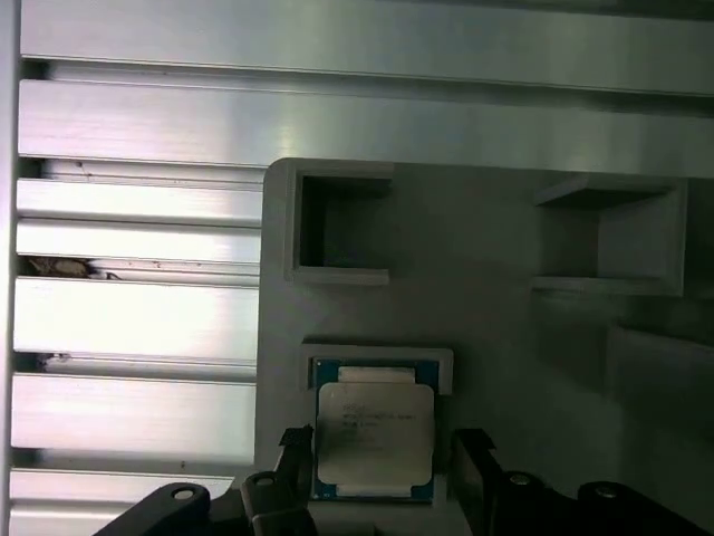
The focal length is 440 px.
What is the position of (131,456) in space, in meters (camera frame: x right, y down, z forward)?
(-0.094, 0.076, 0.182)

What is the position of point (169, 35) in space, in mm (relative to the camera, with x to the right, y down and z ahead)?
(-76, -96, 176)

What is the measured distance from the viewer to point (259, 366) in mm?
174

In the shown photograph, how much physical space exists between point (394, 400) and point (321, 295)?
0.159 feet

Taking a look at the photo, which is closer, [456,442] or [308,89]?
[456,442]

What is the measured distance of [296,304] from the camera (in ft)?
0.570

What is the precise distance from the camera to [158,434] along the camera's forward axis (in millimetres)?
181

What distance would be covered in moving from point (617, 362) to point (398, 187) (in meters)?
0.111

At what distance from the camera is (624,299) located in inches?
6.96

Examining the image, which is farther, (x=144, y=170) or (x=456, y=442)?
(x=144, y=170)

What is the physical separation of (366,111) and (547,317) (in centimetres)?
11.0

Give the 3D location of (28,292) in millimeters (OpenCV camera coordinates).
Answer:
(-134, 8, 178)

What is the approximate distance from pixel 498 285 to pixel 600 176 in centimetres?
5.4

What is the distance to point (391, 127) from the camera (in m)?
0.178

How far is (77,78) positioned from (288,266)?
12.9 centimetres

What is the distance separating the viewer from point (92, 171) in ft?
0.587

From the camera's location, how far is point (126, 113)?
0.580 feet

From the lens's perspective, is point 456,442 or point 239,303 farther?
point 239,303

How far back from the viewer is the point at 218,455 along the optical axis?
18.2cm

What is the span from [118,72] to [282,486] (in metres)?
0.171

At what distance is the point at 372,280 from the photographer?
0.137 meters
